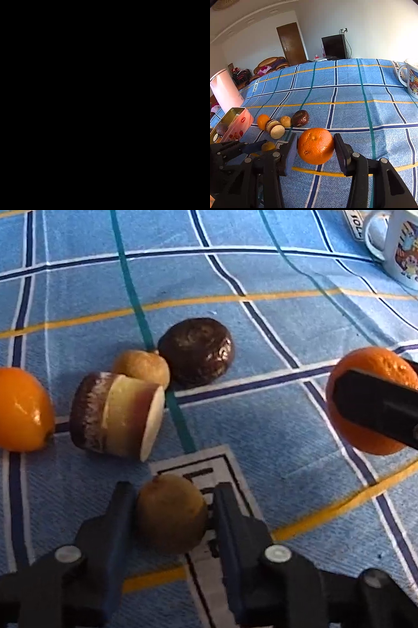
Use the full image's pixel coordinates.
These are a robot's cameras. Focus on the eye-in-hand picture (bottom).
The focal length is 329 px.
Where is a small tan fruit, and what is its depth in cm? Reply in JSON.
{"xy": [142, 367], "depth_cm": 14.6}
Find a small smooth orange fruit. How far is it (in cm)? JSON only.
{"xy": [13, 410], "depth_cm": 12.1}
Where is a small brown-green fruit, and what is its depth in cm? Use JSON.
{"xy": [171, 515], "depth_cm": 10.3}
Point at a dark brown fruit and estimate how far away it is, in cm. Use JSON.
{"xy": [197, 352], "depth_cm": 15.7}
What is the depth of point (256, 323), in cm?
21.0
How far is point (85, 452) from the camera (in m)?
0.139
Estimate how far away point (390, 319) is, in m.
0.235
